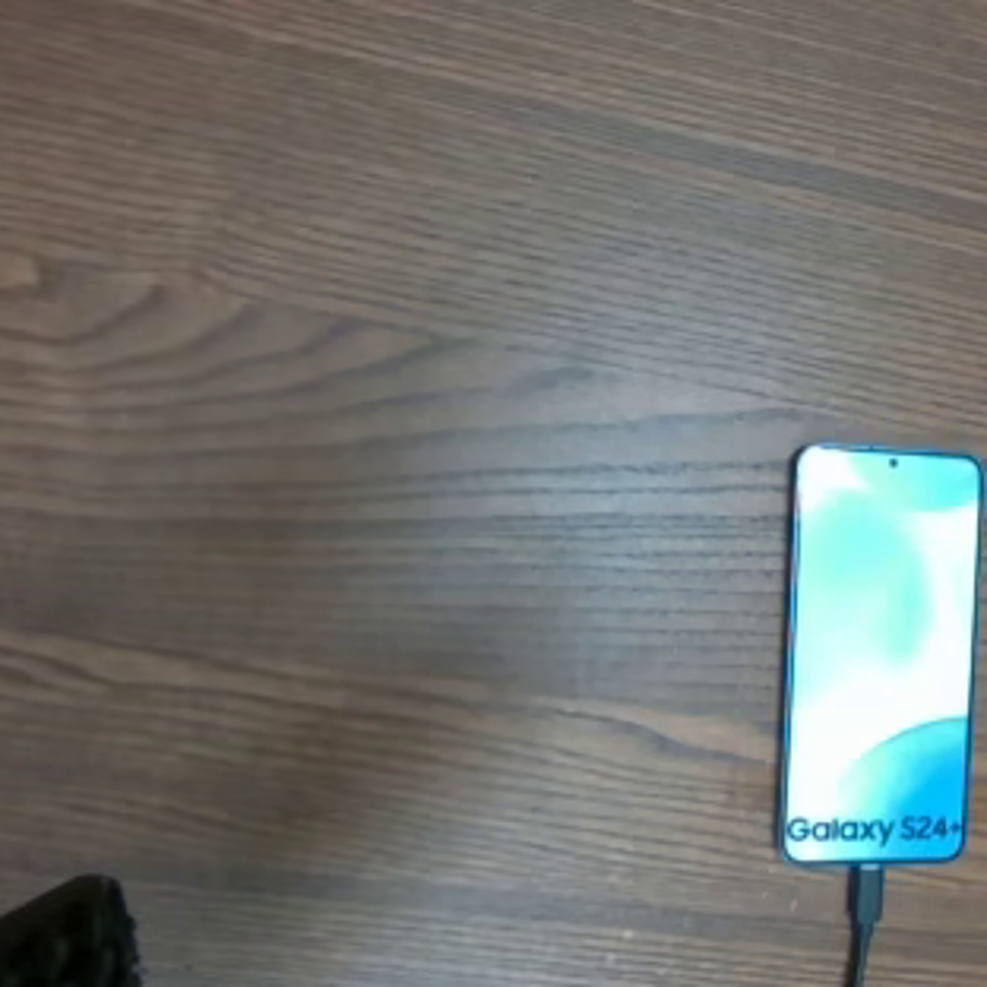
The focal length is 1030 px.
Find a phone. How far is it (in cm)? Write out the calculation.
Location: (890, 504)
Edge pixels: (872, 861), (889, 450)
Span in the image = sqrt((889 - 872)^2 + (861 - 450)^2) = 411 px
Real span: about 15.5 cm
Distance = focal length * real span / span in the image = 1030 * 15.5 / 411 = 38.8 cm
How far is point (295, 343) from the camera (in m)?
0.35
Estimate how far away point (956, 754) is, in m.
0.40
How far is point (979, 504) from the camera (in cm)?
39.3
